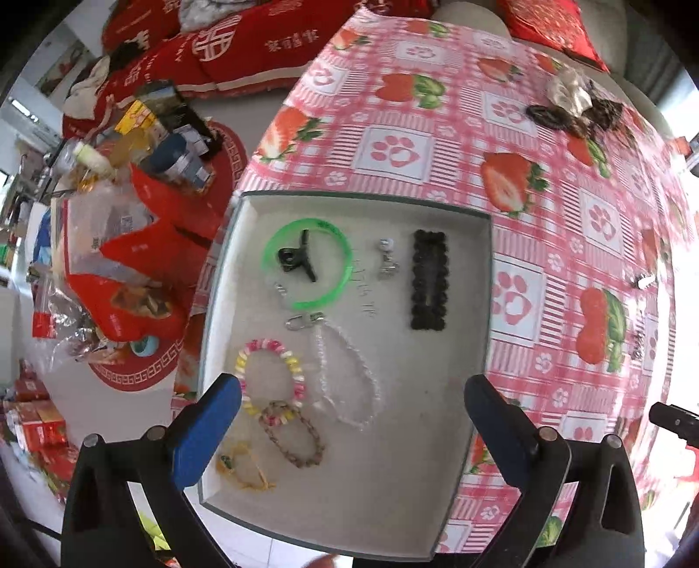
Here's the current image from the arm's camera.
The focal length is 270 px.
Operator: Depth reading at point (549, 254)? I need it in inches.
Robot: 8.1 inches.
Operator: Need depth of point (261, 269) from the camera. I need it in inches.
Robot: 9.0 inches.
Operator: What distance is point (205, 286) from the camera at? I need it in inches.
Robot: 8.7 inches.
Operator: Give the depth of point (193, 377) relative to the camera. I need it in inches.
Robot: 8.5 inches.
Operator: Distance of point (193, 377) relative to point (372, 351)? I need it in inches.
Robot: 6.7 inches.
